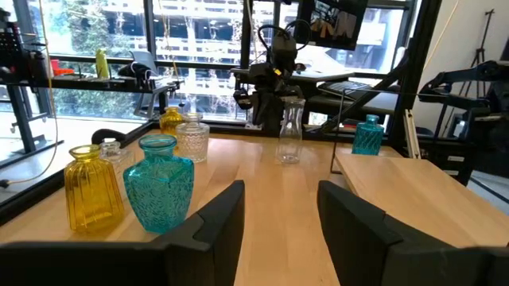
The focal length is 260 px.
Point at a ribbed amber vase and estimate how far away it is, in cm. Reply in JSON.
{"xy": [92, 194], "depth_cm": 32.9}
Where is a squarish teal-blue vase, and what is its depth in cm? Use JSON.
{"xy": [160, 178], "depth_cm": 31.4}
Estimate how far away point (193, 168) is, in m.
0.357
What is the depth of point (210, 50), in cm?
323.2
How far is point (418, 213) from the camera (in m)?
0.353
